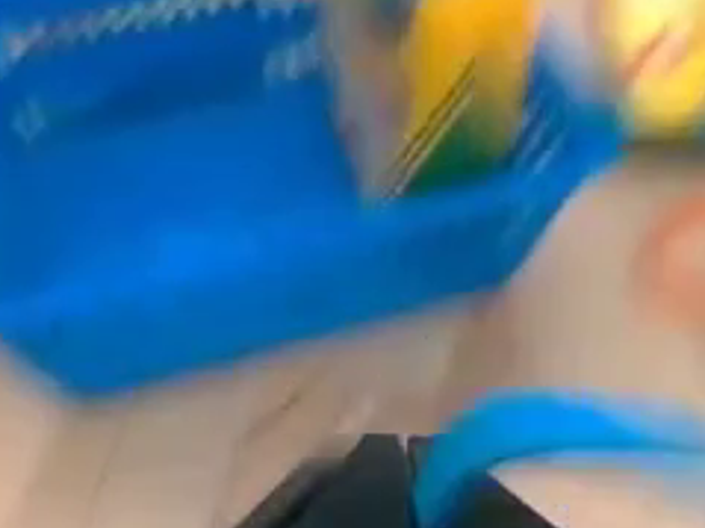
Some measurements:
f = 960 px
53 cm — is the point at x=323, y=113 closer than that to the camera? yes
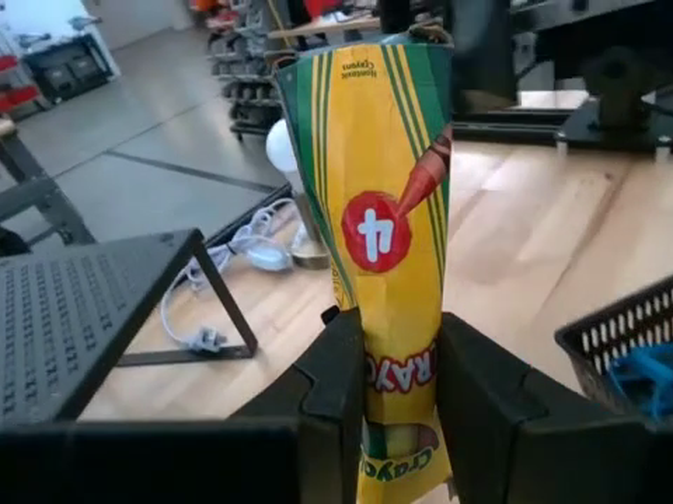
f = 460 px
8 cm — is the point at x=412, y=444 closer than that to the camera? no
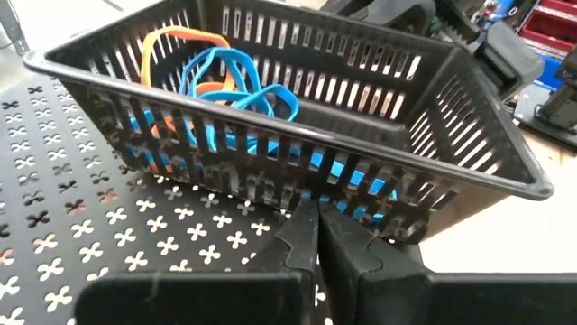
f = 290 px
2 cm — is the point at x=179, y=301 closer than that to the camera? no
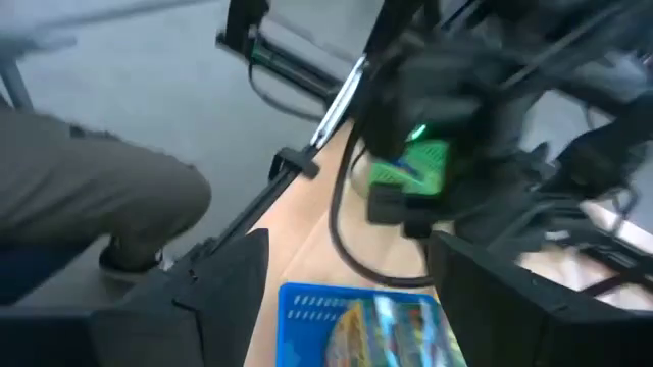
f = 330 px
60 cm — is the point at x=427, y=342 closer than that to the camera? yes
